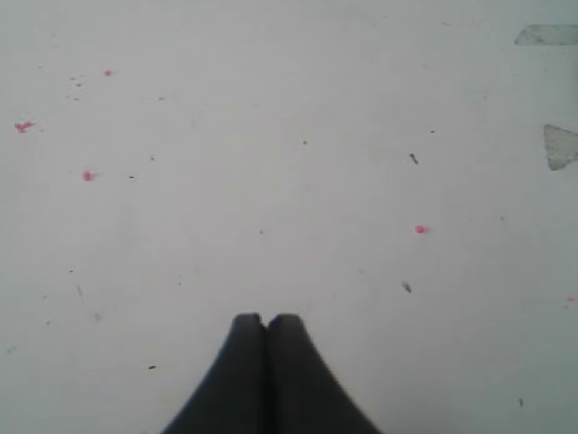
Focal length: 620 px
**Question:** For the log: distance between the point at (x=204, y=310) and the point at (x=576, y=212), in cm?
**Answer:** 17.3

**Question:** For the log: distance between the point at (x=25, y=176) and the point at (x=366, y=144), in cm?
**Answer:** 18.2

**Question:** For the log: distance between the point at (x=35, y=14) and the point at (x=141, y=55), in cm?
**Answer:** 10.3

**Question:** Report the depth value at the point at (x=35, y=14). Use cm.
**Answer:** 42.4

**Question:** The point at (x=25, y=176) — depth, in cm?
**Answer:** 32.5

